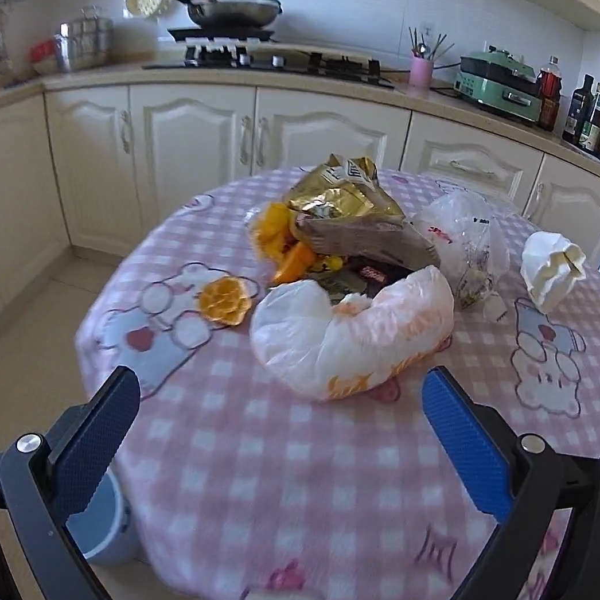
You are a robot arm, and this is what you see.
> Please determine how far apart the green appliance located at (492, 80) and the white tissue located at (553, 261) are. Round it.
86 cm
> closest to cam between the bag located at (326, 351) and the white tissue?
the bag
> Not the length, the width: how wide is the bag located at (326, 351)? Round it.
6 cm
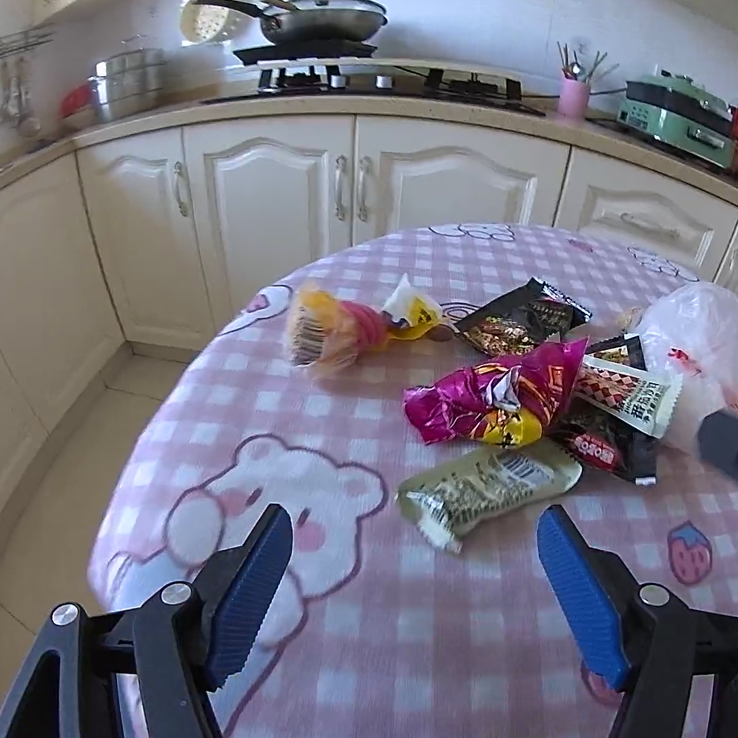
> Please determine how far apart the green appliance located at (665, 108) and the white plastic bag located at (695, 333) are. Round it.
86 cm
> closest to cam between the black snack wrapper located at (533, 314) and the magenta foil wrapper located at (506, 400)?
the magenta foil wrapper
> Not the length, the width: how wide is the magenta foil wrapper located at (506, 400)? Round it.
4 cm
